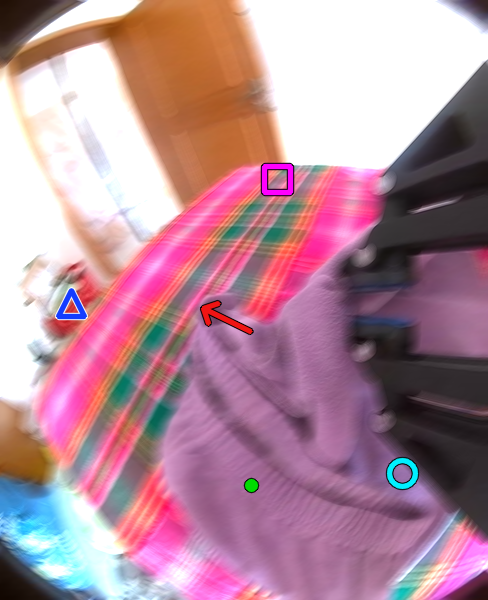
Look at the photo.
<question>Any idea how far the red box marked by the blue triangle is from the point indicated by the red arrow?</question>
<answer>Estimated: 836 millimetres.</answer>
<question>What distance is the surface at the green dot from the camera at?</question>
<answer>Estimated at 106 millimetres.</answer>
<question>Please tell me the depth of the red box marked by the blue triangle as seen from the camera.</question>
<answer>687 millimetres, roughly.</answer>
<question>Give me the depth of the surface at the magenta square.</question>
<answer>About 467 millimetres.</answer>
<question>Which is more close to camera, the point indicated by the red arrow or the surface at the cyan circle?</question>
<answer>The surface at the cyan circle is closest.</answer>
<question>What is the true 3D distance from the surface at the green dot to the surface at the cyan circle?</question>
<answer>Somewhere around 102 millimetres.</answer>
